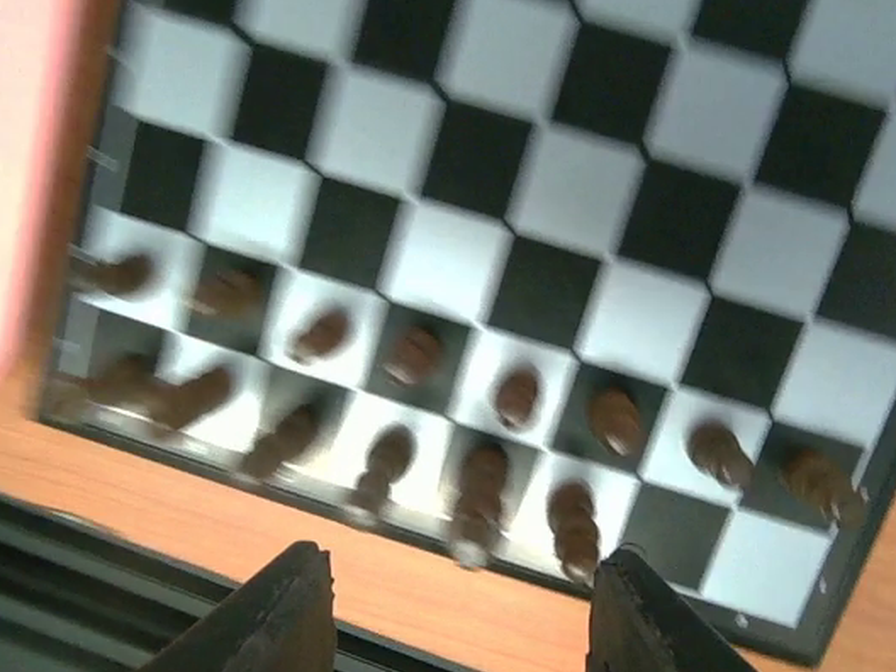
- Q: fingertip offset to the point at x=172, y=588 in gripper frame (inches)? Number only. Use signs: + is right and down and forward.
= (-4.5, 4.8, 4.6)
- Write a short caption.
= Brown chess pieces stand in rows on a checkered board above a gripper's dark fingertips.
- left or right for the board at x=596, y=163
= right
- The board at x=596, y=163: does the gripper go up or down in its camera picture to point straight at it?
= up
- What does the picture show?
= A blurry view from above of a black-and-white chessboard with brown pieces lined up in two rows along one side, and two dark gripper fingers at the bottom edge.
